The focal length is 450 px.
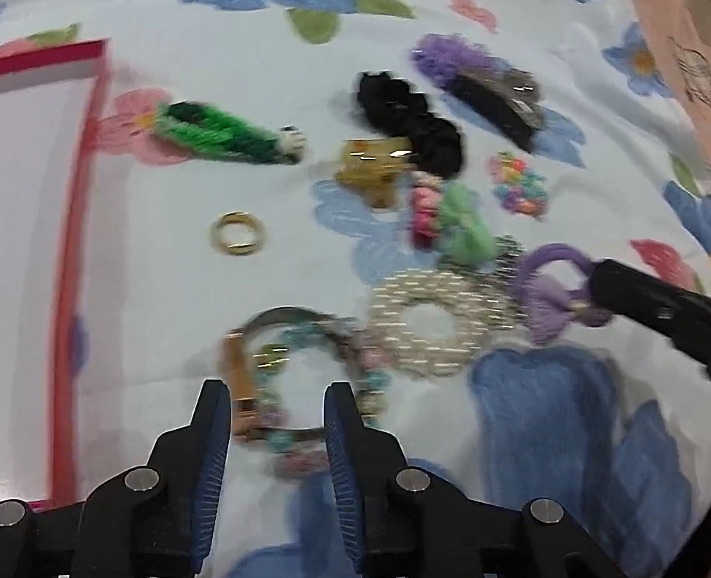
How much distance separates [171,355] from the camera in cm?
16.5

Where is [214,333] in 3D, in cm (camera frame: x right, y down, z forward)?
(-5.7, 1.8, 17.7)

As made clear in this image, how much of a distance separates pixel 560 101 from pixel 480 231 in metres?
0.324

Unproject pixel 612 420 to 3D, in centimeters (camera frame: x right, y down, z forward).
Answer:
(13.5, 6.6, 19.7)

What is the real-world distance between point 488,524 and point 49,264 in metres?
0.197

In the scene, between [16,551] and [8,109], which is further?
[8,109]

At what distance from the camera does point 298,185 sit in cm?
24.0

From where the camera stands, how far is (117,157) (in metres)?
0.217

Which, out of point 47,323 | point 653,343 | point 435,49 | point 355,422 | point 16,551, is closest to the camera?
point 16,551

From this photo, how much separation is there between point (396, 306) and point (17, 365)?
0.551 ft

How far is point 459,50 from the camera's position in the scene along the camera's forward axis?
1.179 ft

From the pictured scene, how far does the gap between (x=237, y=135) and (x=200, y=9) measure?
0.186 meters

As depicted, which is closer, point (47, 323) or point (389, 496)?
point (389, 496)

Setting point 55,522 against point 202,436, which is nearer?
point 55,522

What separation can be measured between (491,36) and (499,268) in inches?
15.78

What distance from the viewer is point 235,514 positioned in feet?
0.433

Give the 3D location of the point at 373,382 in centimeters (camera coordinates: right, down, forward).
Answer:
(0.8, 3.8, 18.3)

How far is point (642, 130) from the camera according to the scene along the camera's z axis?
508 millimetres

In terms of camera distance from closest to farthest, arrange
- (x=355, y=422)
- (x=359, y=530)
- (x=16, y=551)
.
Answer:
(x=16, y=551) → (x=359, y=530) → (x=355, y=422)

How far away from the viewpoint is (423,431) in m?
0.158

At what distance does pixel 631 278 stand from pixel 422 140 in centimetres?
15.6

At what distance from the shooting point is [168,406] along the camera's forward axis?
15.2 centimetres

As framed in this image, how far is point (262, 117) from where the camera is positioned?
0.865 feet
